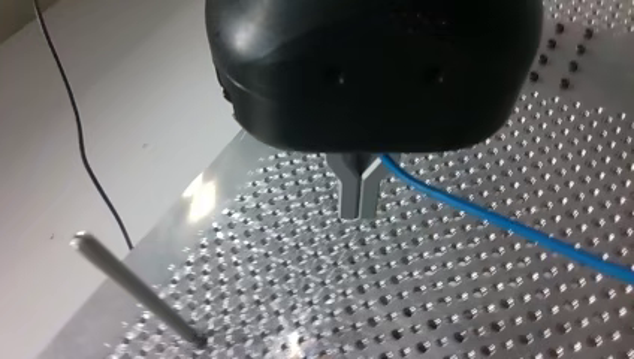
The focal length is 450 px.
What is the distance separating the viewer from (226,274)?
1.294 feet

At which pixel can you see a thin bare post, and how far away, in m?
(135, 287), 0.282 m

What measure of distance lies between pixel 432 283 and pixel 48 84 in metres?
1.951

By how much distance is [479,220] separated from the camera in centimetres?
38.6

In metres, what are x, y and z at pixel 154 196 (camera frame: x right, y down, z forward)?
(-0.503, 0.009, 1.368)

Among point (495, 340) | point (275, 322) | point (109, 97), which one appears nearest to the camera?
point (495, 340)

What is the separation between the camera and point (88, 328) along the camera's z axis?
0.386m

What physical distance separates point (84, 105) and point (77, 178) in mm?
371

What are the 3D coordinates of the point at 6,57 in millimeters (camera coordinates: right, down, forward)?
(-1399, -604, 2011)

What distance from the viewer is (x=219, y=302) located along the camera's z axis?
1.244 ft

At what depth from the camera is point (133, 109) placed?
64.03 inches

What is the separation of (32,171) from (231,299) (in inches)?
58.16

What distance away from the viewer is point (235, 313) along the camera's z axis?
371 millimetres

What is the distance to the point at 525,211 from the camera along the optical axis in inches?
15.16

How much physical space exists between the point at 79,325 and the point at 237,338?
0.143 m

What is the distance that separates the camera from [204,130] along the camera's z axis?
1482mm

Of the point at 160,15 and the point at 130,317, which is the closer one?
the point at 130,317

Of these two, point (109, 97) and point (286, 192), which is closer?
point (286, 192)

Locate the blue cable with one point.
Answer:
(497, 220)
